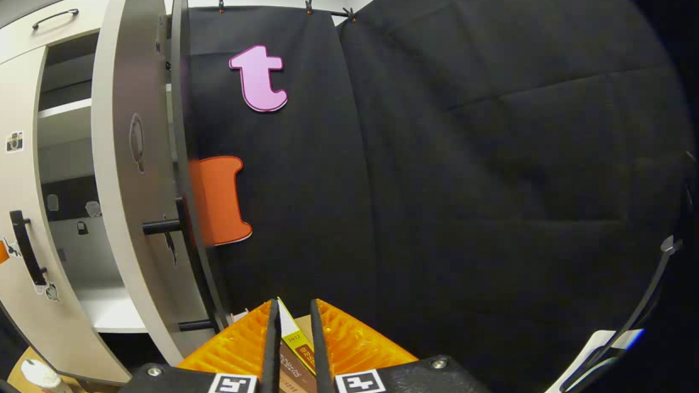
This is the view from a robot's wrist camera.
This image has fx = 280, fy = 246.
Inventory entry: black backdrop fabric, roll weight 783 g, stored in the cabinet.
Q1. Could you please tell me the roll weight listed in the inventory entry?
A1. 783 g

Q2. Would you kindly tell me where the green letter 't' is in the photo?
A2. The letter 't' is actually pink rather than green, and it is near the top of the photo, left of centre, against the dark backdrop.

Q3. Which is the more faraway one, the black cloth wall at (465, 163) or the spot at (297, 366)?
A3. the black cloth wall

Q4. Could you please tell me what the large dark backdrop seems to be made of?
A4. It seems to be made of black fabric.

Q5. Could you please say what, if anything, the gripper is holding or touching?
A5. A yellow and brown box-like item, apparently

